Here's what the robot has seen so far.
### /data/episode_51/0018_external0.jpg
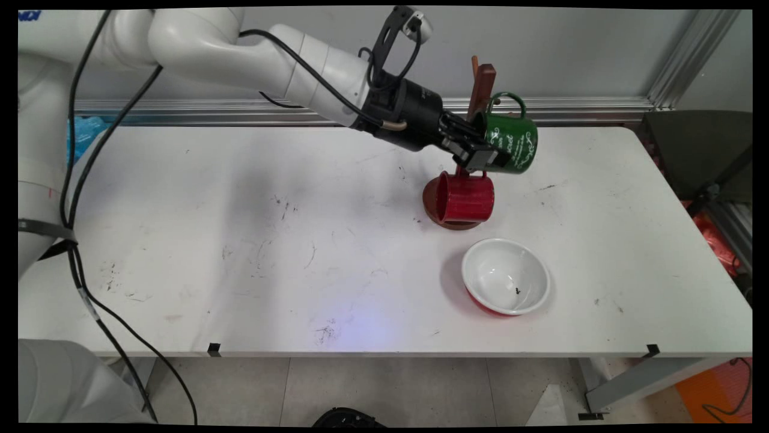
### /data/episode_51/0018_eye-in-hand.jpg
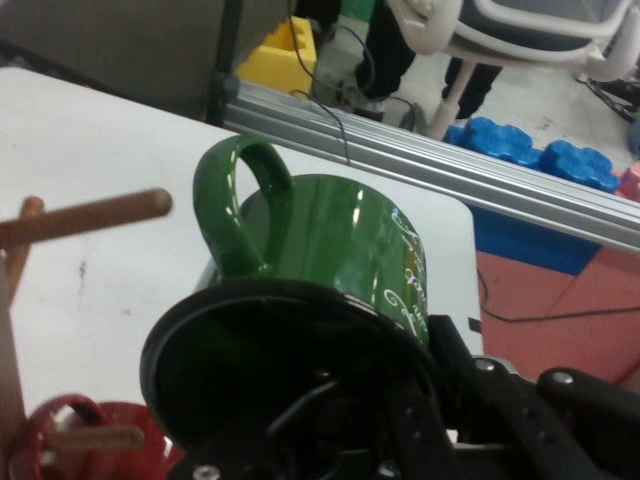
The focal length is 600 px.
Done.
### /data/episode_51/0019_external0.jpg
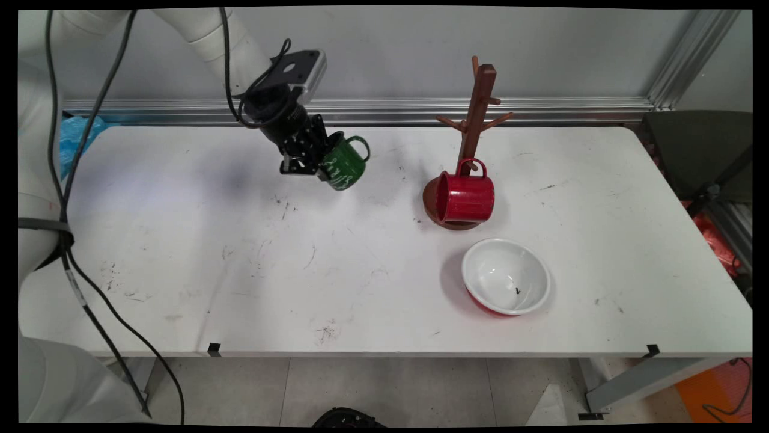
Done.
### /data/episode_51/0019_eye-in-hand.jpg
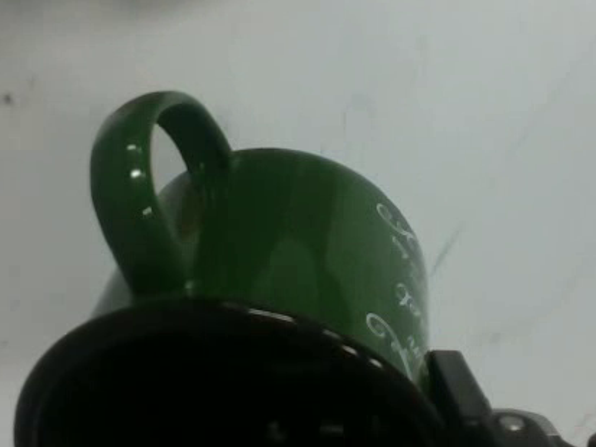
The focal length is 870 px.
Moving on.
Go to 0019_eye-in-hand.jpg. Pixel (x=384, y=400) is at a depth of 5.5 inches.
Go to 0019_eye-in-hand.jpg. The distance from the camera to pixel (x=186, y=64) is 13.8 inches.
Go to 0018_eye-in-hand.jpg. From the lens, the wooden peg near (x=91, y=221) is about 6.8 inches away.
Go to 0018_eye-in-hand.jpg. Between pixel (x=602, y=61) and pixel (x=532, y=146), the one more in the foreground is pixel (x=532, y=146).
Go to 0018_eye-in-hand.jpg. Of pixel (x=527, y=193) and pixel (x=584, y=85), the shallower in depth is pixel (x=527, y=193).
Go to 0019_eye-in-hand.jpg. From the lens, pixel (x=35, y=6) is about 14.2 inches away.
